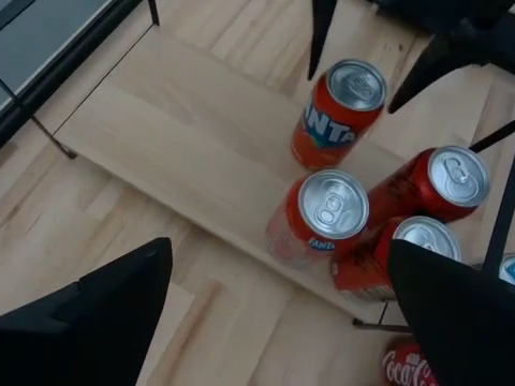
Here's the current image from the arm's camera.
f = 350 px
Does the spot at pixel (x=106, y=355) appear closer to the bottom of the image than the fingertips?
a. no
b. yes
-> b
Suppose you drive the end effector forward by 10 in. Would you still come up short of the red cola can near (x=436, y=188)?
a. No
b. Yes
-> a
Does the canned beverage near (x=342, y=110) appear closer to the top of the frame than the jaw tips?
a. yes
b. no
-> a
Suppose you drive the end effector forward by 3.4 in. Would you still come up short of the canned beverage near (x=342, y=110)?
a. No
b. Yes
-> b
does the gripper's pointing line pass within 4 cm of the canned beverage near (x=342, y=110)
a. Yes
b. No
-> b
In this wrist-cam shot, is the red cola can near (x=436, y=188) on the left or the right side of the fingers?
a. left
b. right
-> b
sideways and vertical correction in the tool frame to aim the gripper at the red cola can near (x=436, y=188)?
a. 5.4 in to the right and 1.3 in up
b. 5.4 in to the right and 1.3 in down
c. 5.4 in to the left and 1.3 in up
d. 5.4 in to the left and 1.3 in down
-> b
